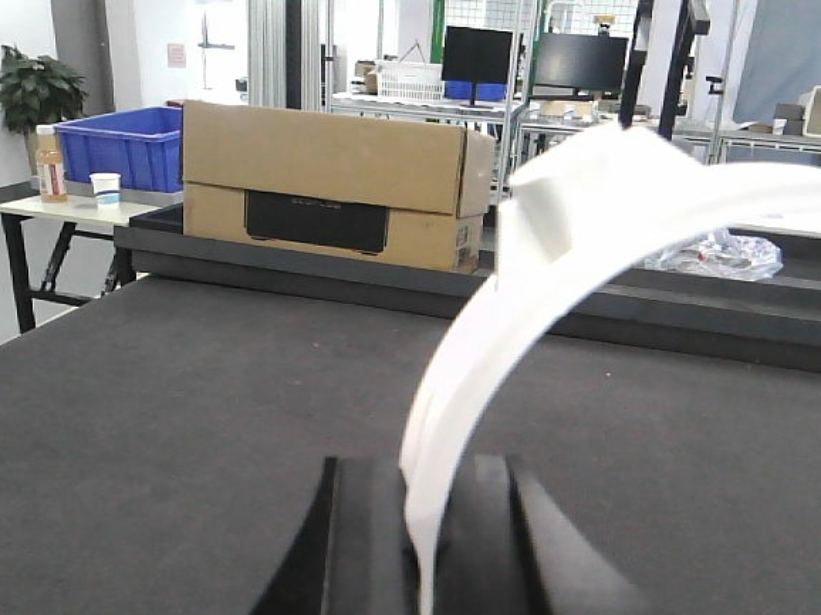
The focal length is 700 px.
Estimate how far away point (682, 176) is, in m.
0.100
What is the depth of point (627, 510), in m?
0.666
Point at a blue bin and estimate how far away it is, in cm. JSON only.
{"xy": [129, 142], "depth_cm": 177.6}
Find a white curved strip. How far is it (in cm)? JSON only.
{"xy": [574, 247], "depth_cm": 10.1}
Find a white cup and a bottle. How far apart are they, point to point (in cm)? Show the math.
White cup: pixel (104, 183), depth ≈ 172.3 cm
Bottle: pixel (50, 169), depth ≈ 174.1 cm
Difference across the image ≈ 14.5 cm
Depth difference = 174.1 - 172.3 = 1.8 cm
Straight-line distance = √(difference across the image² + depth difference²) = √(14.5² + 1.8²) = 14.6 cm
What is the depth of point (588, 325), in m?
1.035
